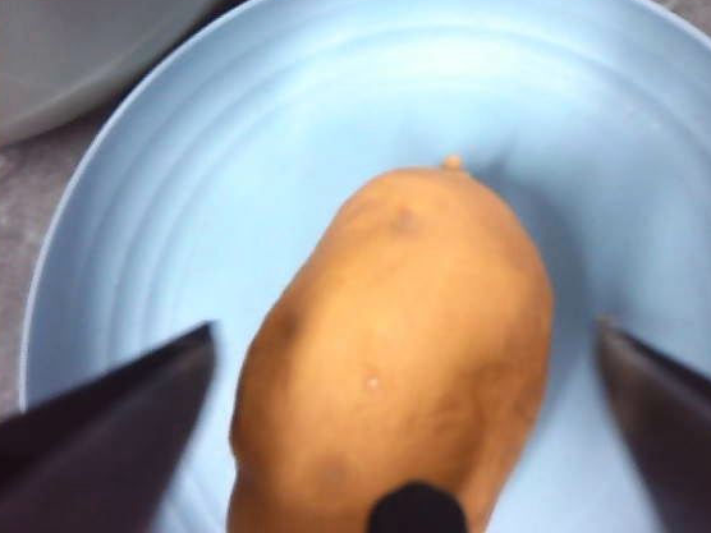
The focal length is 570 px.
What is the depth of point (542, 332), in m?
0.116
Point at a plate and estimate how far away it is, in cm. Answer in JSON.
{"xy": [648, 162], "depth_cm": 15.3}
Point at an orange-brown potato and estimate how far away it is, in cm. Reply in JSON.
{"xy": [393, 372], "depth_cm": 10.1}
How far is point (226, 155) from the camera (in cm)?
16.7
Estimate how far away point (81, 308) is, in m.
0.157
